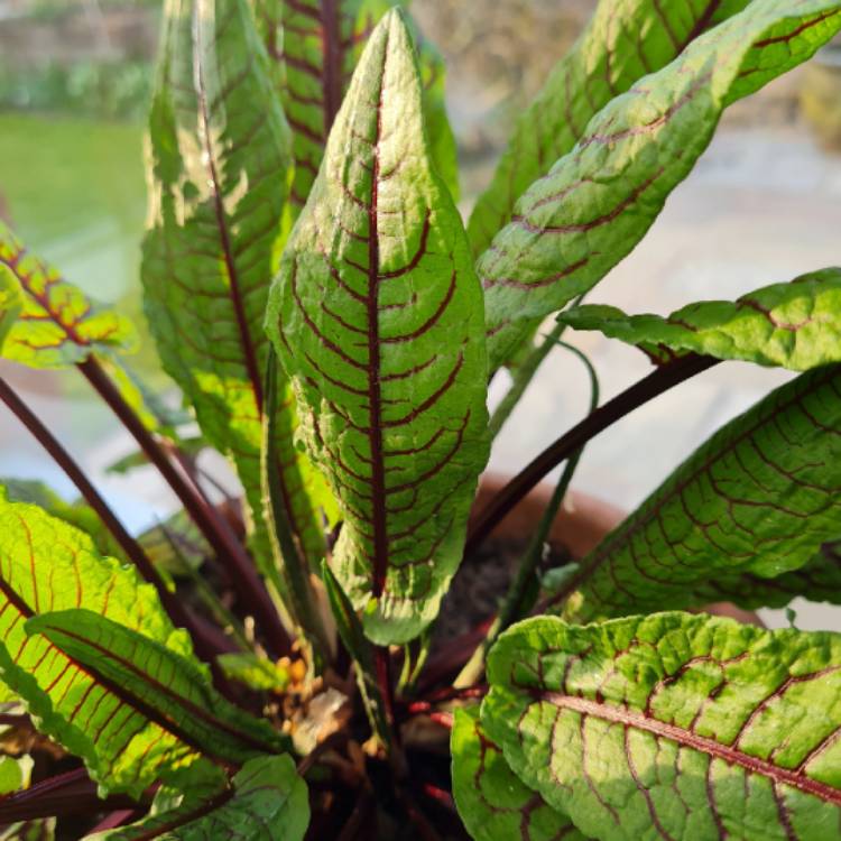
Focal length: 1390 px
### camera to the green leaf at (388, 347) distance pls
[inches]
About 10.5 in.

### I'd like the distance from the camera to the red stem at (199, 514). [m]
Approximately 0.374 m.

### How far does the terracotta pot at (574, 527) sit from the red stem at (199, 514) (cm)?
Looks like 13.1 cm.

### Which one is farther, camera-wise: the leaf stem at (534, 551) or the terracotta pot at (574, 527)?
The terracotta pot.

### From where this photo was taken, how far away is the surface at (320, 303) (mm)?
The surface at (320, 303) sits about 265 mm away.

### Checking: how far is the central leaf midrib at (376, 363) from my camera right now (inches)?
The central leaf midrib at (376, 363) sits about 10.6 in away.

